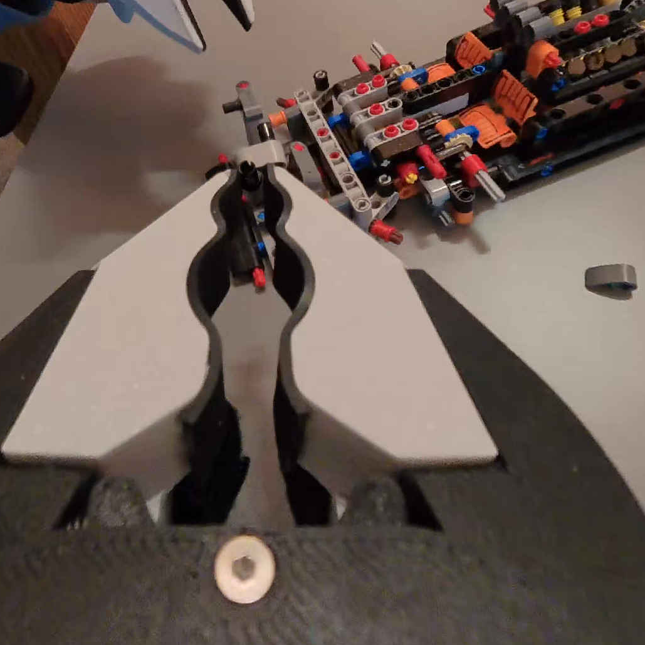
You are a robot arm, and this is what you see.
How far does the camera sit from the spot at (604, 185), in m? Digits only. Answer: 0.223
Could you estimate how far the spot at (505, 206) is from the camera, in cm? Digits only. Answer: 22.7
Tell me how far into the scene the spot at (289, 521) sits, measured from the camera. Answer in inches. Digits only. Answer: 7.4
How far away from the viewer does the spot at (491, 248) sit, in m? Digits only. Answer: 0.220
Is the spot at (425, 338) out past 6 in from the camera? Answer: no
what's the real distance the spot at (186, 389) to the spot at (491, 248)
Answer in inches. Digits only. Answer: 6.9
